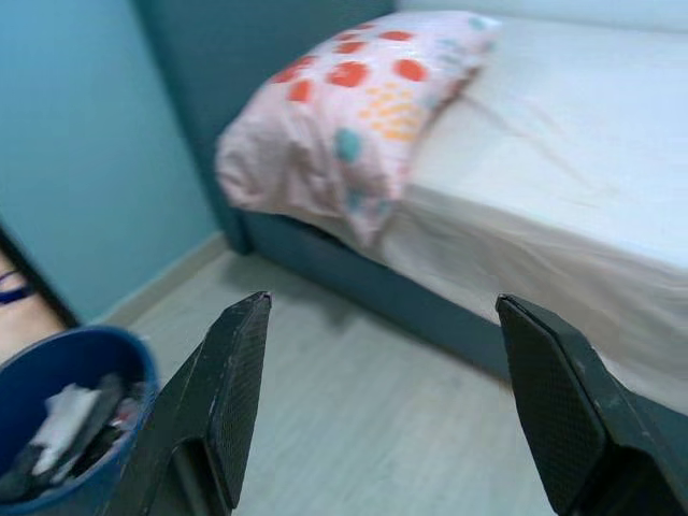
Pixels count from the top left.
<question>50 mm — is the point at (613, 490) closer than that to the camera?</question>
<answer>no</answer>
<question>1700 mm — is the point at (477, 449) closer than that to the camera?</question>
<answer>yes</answer>
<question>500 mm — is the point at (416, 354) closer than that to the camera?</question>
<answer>no</answer>
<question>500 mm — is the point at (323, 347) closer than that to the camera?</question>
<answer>no</answer>
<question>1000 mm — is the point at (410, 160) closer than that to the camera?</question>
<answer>yes</answer>
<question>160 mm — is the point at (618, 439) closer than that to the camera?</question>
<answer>yes</answer>
